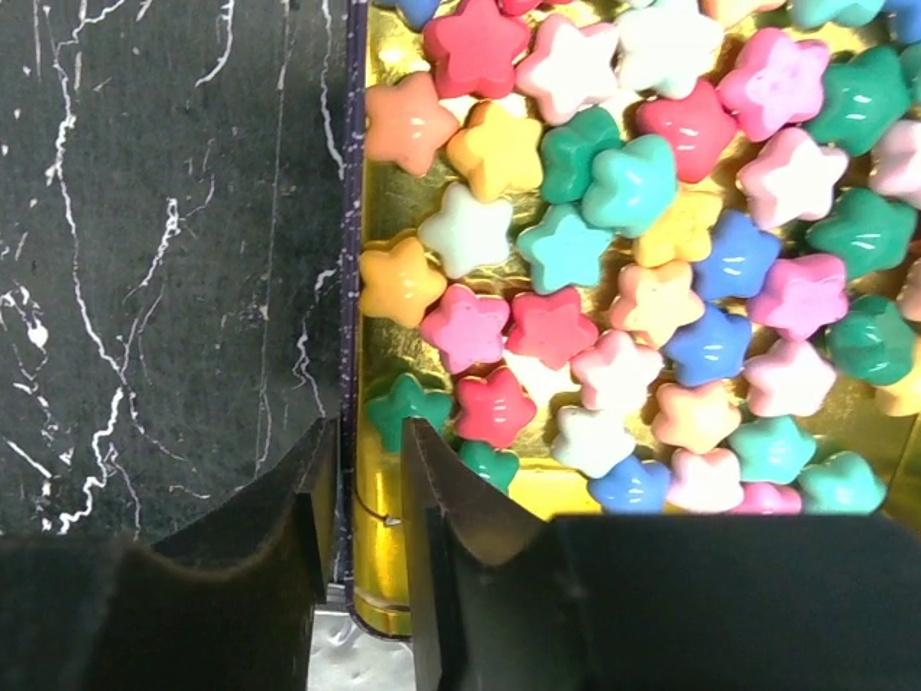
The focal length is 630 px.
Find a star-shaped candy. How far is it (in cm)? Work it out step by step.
Position in the image: (631, 216)
Opposite edges: (618, 235), (646, 136)
Size in pixels = √((646 − 618)² + (235 − 136)²) = 103 px
Physical size ≈ 2.3 cm
Depth = focal length × physical size ÷ size in pixels = 630 × 2.3 ÷ 103 = 14.1 cm
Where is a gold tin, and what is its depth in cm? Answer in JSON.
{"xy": [376, 474], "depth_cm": 16.5}
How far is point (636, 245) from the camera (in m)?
0.157
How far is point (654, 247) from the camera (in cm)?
15.5
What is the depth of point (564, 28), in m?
0.138
